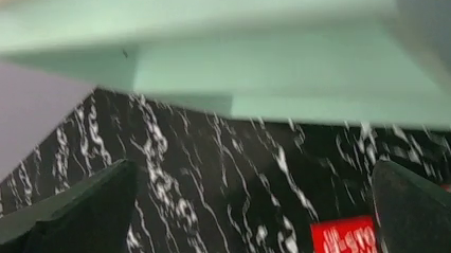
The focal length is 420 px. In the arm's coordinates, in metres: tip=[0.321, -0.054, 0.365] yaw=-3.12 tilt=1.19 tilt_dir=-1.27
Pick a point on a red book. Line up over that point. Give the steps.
Red book: at (344, 244)
Spot straight below the gripper: (447, 197)
Error right in the picture ~ -0.112 m
Error up in the picture ~ -0.049 m
Picture right, in the arm's axes = (cos(yaw), sin(yaw)) = (cos(-3.12), sin(-3.12)) = (-1.000, -0.022)
Picture up, in the arm's axes = (-sin(yaw), cos(yaw)) = (0.022, -1.000)
Move = error right * picture right + error up * picture up = -0.112 * (-1.000, -0.022) + (-0.049) * (0.022, -1.000) = (0.111, 0.051) m
Target = tip + move = (0.321, -0.054) + (0.111, 0.051) = (0.432, -0.003) m
Distance to move = sqrt(0.111**2 + 0.051**2) = 0.122 m
Lined up before the move (within 0.02 m)? 0.122 >= 0.02, so no
